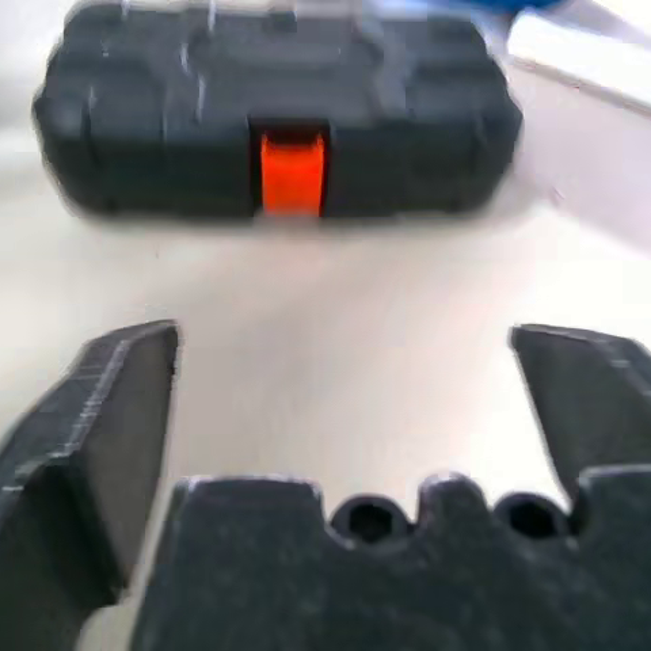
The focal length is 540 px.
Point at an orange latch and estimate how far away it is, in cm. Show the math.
Location: (293, 163)
Edge pixels: (292, 141), (292, 214)
Size in pixels = 214 - 141 = 73 px
Actual size ≈ 3.4 cm
Distance = focal length · actual size / size in pixels = 540 · 3.4 / 73 = 25.2 cm
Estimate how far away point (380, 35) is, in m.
0.277
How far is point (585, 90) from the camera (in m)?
0.369
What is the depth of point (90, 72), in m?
0.246
